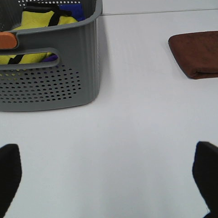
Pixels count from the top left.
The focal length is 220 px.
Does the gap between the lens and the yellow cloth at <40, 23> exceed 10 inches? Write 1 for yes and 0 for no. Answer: 1
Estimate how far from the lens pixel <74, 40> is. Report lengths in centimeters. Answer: Approx. 30.6 centimeters
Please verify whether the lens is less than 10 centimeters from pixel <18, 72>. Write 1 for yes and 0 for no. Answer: 0
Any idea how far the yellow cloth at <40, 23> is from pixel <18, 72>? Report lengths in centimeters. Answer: Approx. 20.0 centimeters
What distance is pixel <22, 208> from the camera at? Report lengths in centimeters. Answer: Approx. 33.0 centimeters
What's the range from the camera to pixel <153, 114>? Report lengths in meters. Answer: Approx. 0.426 meters
